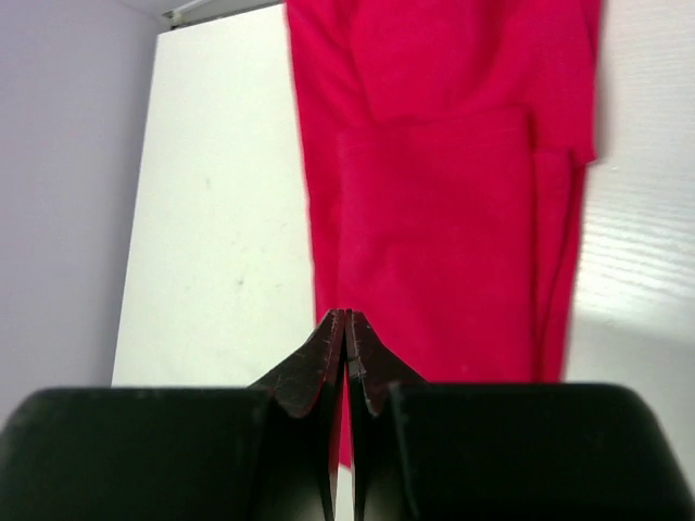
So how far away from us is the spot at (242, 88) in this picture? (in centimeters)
45.2 centimeters.
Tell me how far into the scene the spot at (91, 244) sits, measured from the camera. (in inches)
25.1 inches.
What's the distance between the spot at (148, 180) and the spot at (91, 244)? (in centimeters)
14.2 centimeters.
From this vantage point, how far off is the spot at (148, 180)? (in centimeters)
59.9 centimeters.
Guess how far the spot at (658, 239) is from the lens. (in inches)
8.3 inches.
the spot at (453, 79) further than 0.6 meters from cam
No.
